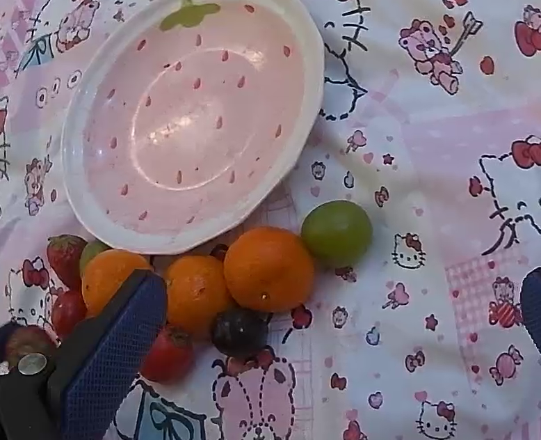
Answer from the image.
Please report the distance between the lens and point (51,183). I need it in metres.

0.311 meters.

Find the distance between point (366,276) and the camera. I need it in metres.

0.201 meters.

camera to the bowl seen at (83,174) distance pls
I need it in metres.

0.283 meters.

In this picture, how far from the camera is point (60,326)? I need it in metres.

0.248 meters.

What is the distance between the camera and point (46,111)? I need it in metres.

0.329 meters.

Tell me how far into the scene point (474,12) sits, measured from the camera. I need it in metres.

0.202 meters.

Estimate how far from the lens point (272,76) is. I need it in metres.

0.263 meters.

How much distance lies between point (507,389) and the bowl seen at (83,174), point to point? I need it in metres.

0.284 meters.

